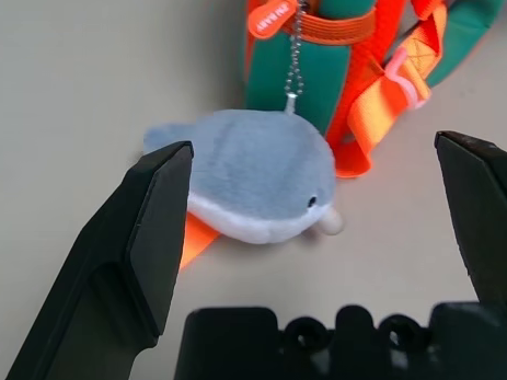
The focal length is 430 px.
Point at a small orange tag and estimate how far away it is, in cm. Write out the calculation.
Location: (272, 14)
Edges: (249, 31), (297, 2)
Apparent size = sqrt((297 - 249)**2 + (31 - 2)**2) = 56 px
Real size ~ 2.6 cm
Depth = focal length * real size / apparent size = 430 * 2.6 / 56 = 20.0 cm
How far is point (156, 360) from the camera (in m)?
0.18
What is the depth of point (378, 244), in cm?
24.1
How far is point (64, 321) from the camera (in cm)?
6.6
